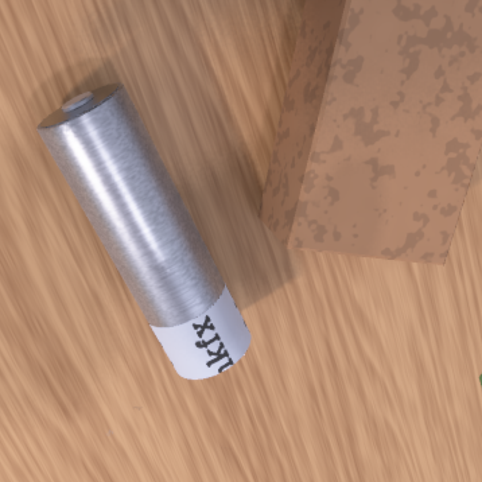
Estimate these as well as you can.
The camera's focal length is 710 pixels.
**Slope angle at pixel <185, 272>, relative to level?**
19°.

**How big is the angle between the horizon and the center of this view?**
64°.

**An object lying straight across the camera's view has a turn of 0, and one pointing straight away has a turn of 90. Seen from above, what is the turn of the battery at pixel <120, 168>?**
66°.

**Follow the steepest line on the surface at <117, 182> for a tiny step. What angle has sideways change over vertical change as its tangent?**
88°.

